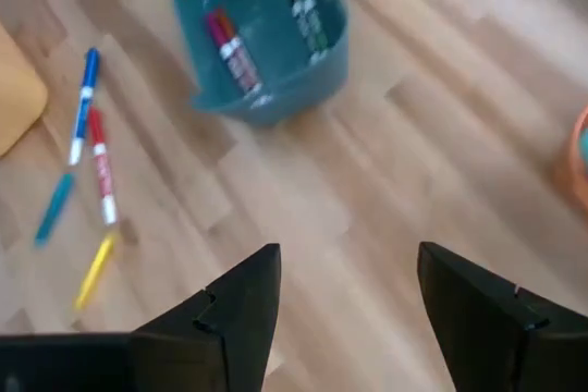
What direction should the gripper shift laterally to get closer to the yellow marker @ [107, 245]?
Left

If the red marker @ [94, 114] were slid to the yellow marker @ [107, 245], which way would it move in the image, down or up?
Down

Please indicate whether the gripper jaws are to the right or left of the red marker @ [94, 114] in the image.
Right

